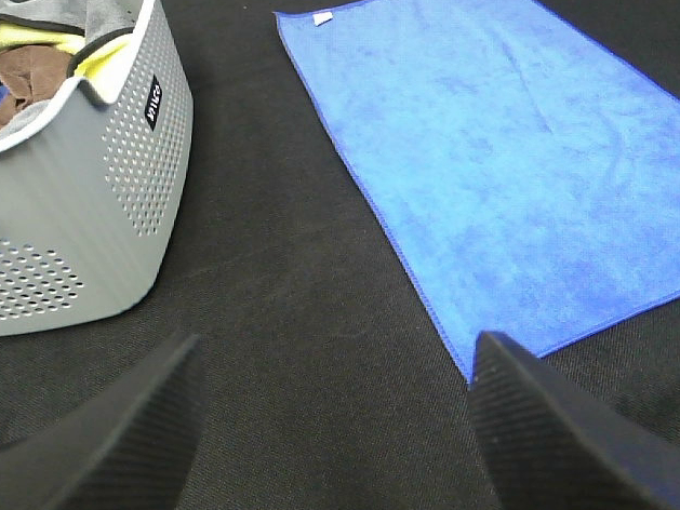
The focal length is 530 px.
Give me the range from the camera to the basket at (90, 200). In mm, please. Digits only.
368
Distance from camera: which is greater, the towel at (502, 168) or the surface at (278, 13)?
surface at (278, 13)
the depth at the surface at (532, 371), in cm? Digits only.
9.8
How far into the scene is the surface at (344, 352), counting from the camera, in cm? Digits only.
40.9
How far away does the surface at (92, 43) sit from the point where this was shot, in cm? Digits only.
51.6
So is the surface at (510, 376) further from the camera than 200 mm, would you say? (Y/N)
N
